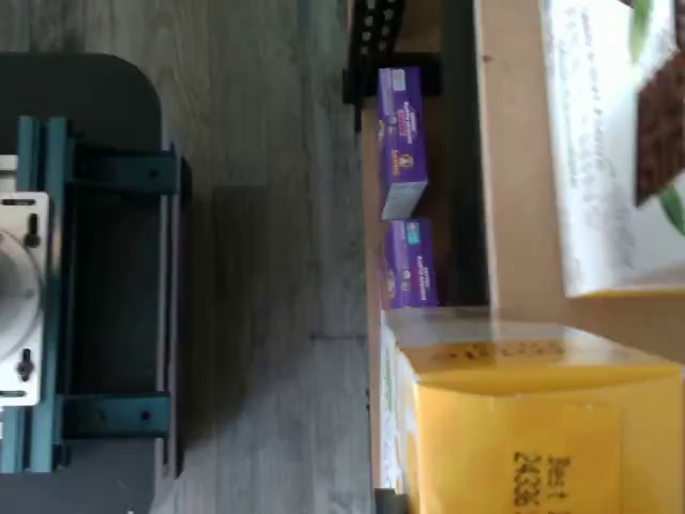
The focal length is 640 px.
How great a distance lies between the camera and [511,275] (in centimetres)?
26.9

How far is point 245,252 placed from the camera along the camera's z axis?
1002 mm

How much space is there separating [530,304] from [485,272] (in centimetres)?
2.4

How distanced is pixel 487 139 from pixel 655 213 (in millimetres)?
99

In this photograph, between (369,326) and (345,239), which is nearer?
(369,326)

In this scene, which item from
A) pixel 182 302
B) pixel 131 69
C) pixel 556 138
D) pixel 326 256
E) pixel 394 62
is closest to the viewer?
pixel 556 138

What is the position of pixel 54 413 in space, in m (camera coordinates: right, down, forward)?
(-0.260, 0.127, 0.568)

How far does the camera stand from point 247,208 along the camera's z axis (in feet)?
3.326

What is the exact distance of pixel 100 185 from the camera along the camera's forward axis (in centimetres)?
62.0

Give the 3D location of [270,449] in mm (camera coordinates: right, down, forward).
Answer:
(-120, 266, 956)

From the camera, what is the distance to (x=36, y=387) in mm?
562

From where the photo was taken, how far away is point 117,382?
25.23 inches

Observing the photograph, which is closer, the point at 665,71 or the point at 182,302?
the point at 665,71

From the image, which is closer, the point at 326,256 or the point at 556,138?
the point at 556,138

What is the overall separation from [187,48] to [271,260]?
1.228 feet

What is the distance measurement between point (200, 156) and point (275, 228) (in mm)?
165

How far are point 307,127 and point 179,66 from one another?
0.229 meters

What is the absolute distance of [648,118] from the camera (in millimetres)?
192

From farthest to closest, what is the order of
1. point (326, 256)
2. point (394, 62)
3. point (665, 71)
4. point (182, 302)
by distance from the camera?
point (326, 256), point (394, 62), point (182, 302), point (665, 71)

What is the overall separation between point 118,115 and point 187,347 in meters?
0.407

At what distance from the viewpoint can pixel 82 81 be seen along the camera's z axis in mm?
680

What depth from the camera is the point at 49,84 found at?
0.678 meters

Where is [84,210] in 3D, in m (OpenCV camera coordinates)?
(-0.273, -0.059, 0.662)
